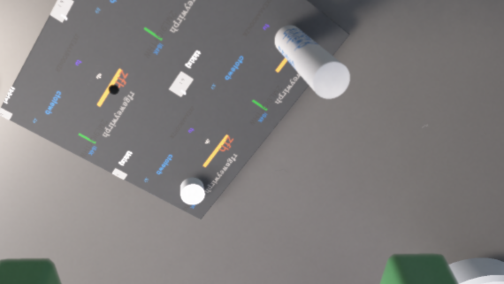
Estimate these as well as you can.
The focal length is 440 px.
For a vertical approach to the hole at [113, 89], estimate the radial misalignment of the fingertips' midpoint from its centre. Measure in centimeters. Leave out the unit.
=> 4
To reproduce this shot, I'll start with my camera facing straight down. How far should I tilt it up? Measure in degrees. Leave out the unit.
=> 27
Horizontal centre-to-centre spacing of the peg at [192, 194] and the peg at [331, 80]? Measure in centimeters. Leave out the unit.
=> 9
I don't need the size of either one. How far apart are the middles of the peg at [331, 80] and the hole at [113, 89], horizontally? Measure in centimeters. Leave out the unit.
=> 9
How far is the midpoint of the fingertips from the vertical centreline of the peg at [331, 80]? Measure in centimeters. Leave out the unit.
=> 5
